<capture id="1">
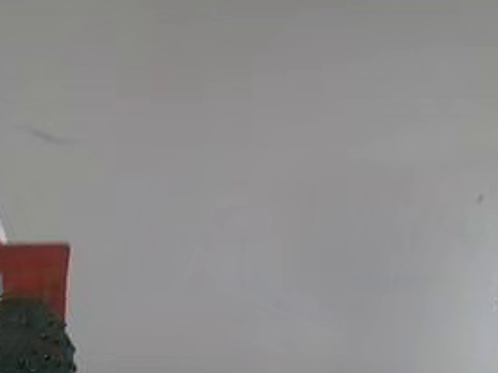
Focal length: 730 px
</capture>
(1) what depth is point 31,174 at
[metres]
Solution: 0.320 meters
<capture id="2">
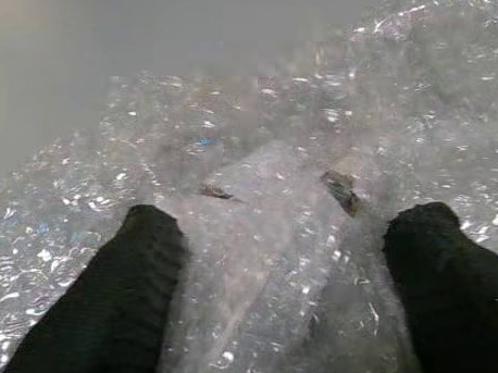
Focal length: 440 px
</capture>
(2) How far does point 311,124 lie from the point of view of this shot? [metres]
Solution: 0.128 meters
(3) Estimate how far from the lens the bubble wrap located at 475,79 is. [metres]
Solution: 0.117 meters
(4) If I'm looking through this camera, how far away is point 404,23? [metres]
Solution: 0.114 meters
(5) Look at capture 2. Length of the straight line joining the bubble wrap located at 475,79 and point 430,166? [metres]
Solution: 0.028 meters
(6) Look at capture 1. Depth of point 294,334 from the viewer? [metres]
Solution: 0.236 meters
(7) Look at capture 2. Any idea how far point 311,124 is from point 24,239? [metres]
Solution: 0.082 meters
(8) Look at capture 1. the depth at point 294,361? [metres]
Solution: 0.226 meters
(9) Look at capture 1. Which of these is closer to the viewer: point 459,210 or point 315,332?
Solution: Point 315,332
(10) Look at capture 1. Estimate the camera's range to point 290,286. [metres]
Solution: 0.255 meters
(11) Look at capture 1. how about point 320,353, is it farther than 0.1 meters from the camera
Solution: Yes
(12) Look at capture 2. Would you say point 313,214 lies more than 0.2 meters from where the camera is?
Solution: No
